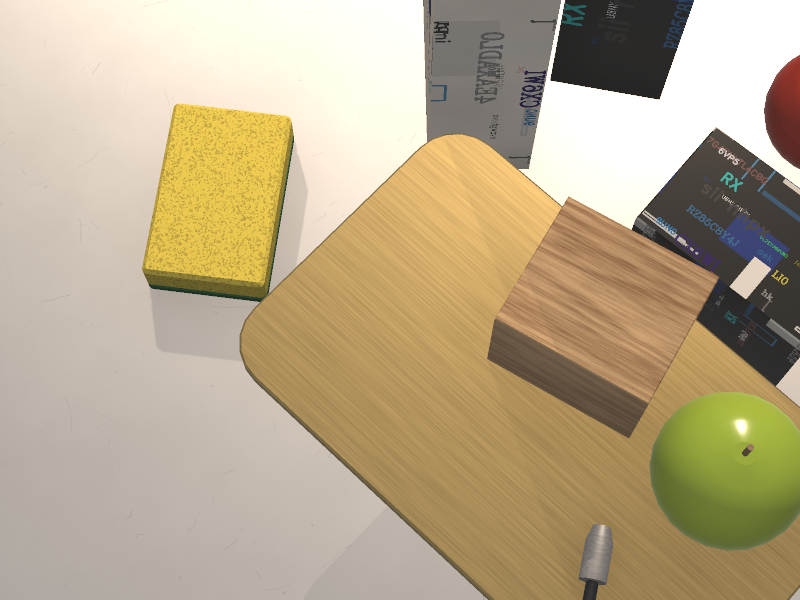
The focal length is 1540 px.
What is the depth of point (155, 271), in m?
0.762
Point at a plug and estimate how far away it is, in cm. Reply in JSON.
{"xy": [596, 560], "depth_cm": 64.9}
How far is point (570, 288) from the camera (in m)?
0.641
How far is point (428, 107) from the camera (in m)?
0.770
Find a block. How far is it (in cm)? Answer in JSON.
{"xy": [598, 316], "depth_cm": 63.6}
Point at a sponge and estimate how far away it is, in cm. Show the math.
Pixel: (219, 202)
Edge pixels: (203, 294), (233, 110)
Apparent size = √((233 - 203)² + (294 - 110)²) = 186 px
Real size ≈ 9.7 cm
Distance from the camera = focal length · real size / apparent size = 1540 · 9.7 / 186 = 80.3 cm
